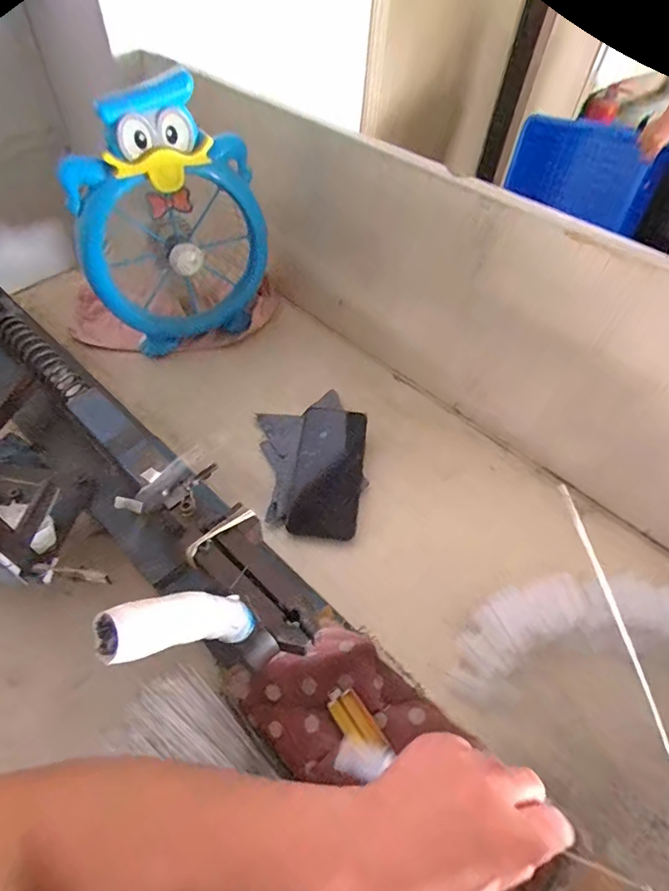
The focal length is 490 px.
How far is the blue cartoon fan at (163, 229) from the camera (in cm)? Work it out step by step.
Endpoints: (134, 85), (200, 340)
Physical size: about 32.6 cm
Size in pixels = sqrt((200 - 134)^2 + (340 - 85)^2) = 263 px
Distance from the camera = focal length * physical size / size in pixels = 490 * 32.6 / 263 = 60.7 cm
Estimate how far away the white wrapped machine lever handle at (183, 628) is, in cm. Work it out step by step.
Endpoints: (94, 638), (250, 610)
Physical size: about 8.5 cm
Size in pixels = sqrt((250 - 94)^2 + (638 - 610)^2) = 158 px
Distance from the camera = focal length * physical size / size in pixels = 490 * 8.5 / 158 = 26.4 cm
